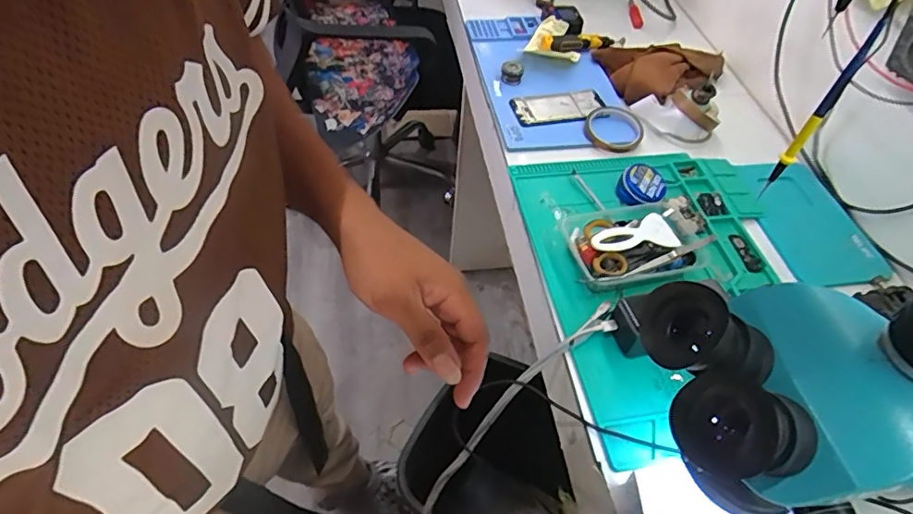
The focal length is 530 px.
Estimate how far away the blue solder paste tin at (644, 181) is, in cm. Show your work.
Endpoints: (615, 187), (666, 187)
Real size ≈ 7.4 cm
Size in the image = 666 - 615 = 51 px
Distance = focal length * real size / size in the image = 530 * 7.4 / 51 = 76.9 cm
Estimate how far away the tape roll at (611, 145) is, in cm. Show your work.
Endpoints: (583, 129), (644, 129)
Real size ≈ 9.8 cm
Size in the image = 644 - 583 = 61 px
Distance = focal length * real size / size in the image = 530 * 9.8 / 61 = 85.1 cm
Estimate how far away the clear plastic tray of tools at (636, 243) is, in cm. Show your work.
Endpoints: (574, 260), (712, 234)
Real size ≈ 18.4 cm
Size in the image = sqrt((712 - 574)^2 + (260 - 234)^2) = 140 px
Distance = focal length * real size / size in the image = 530 * 18.4 / 140 = 69.7 cm
